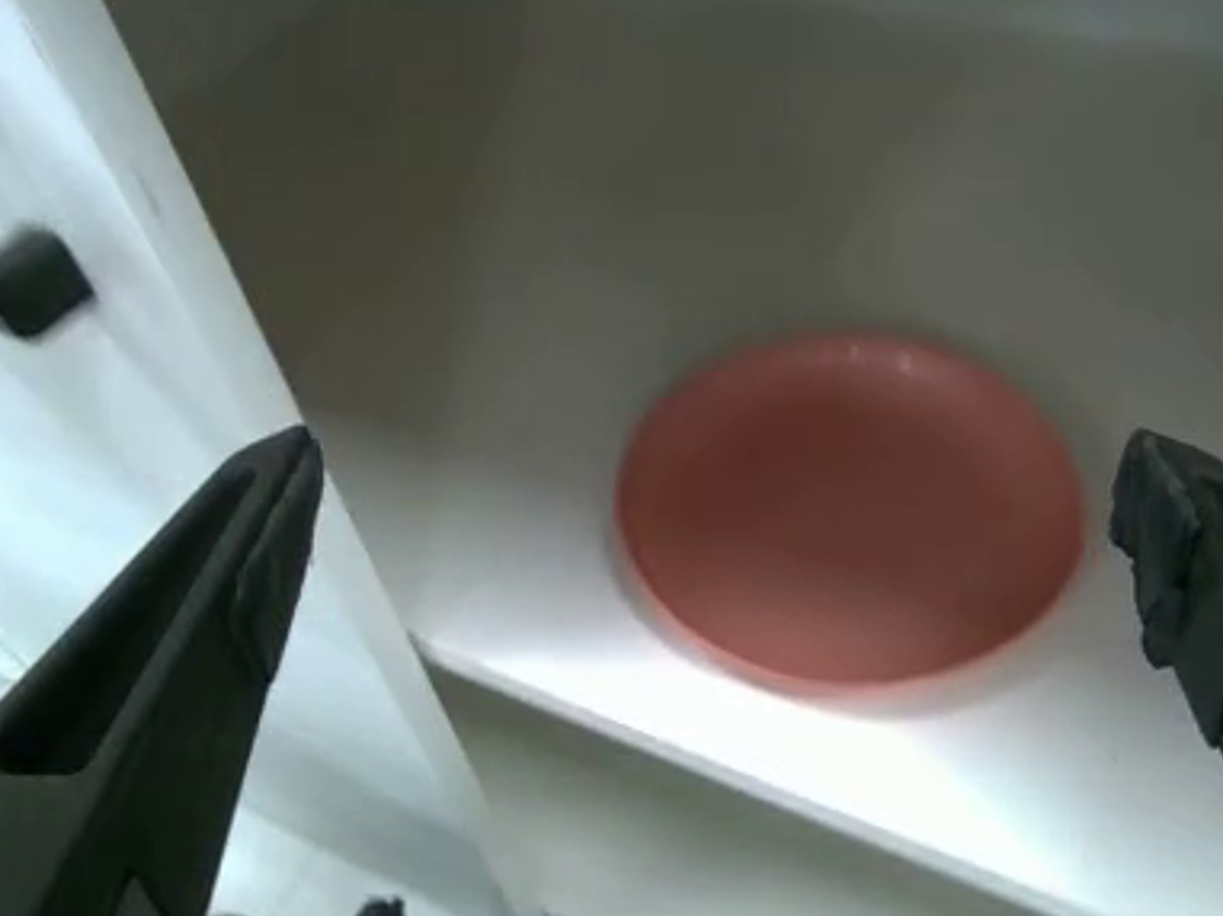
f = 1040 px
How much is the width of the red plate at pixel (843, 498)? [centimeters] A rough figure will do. Around 16cm.
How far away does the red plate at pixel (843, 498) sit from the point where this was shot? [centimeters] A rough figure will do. Around 37cm.
